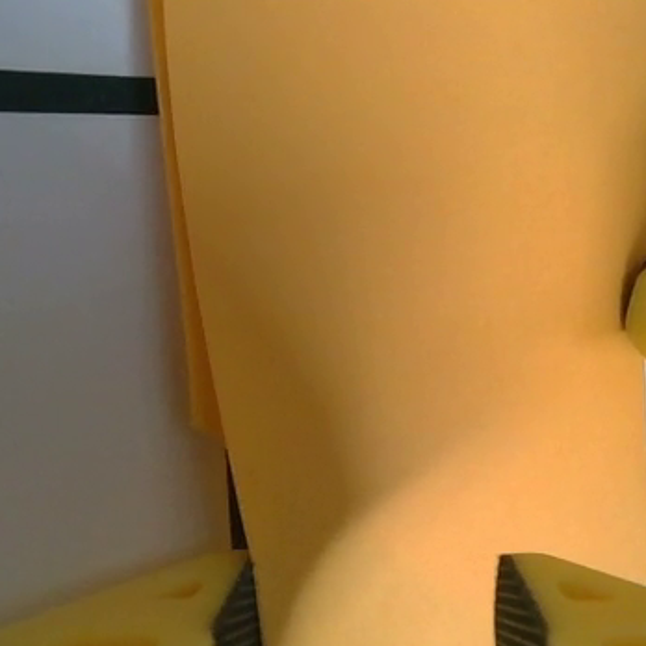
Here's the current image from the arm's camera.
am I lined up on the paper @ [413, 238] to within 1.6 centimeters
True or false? False.
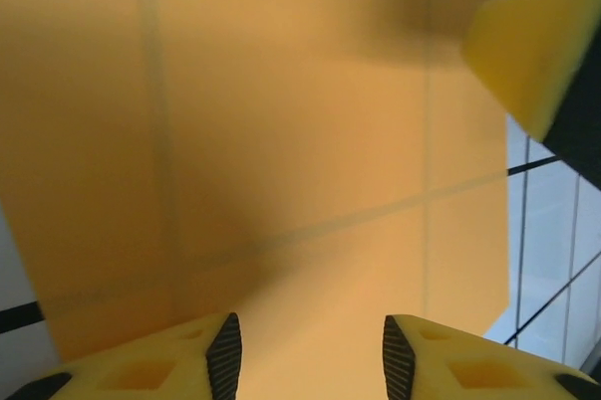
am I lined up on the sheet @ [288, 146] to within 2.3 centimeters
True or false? False.
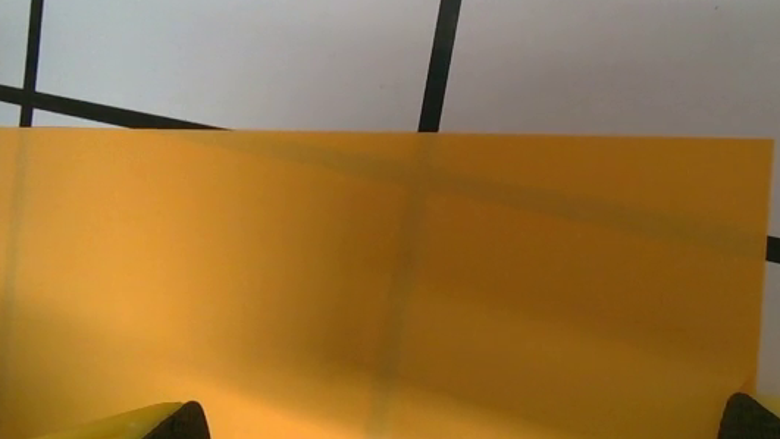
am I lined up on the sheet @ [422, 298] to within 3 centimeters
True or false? True.
